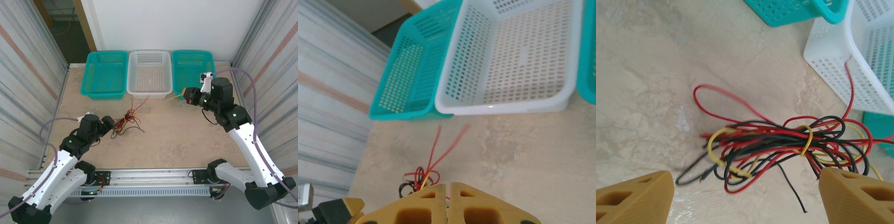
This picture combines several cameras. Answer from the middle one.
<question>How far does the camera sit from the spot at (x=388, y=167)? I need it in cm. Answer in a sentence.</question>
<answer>From the look of it, the spot at (x=388, y=167) is 66.8 cm from the camera.</answer>
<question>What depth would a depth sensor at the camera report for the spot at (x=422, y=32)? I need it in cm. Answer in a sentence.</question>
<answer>The spot at (x=422, y=32) lies at roughly 75.6 cm from the camera.</answer>
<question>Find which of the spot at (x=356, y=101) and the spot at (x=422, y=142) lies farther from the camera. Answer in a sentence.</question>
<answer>Seen from the camera, of the spot at (x=356, y=101) and the spot at (x=422, y=142) the further one is the spot at (x=356, y=101).</answer>
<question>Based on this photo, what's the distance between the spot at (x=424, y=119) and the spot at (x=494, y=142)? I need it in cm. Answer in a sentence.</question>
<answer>Measured in 3D, the distance from the spot at (x=424, y=119) to the spot at (x=494, y=142) is 23.9 cm.</answer>
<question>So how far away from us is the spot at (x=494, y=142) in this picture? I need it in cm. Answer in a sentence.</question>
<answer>Along the camera's viewing axis, the spot at (x=494, y=142) is 47.0 cm out.</answer>
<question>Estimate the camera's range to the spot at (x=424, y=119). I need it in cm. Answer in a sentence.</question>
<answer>The spot at (x=424, y=119) appears at a camera distance of 64.4 cm.</answer>
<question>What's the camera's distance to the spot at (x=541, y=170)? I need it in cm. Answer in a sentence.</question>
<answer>From where the picture was taken, the spot at (x=541, y=170) is about 38.5 cm away.</answer>
